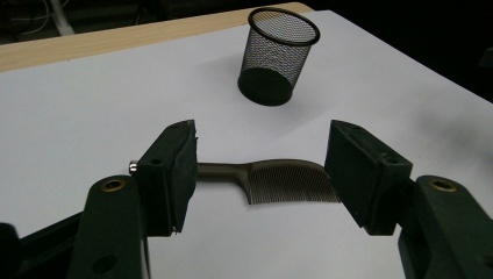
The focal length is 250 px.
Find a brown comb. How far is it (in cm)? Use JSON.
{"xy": [279, 180], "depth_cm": 27.0}
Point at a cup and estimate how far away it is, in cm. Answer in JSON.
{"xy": [276, 29], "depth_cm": 35.1}
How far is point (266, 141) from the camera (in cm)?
31.2
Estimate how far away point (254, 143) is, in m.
0.305
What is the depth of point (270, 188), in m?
0.263
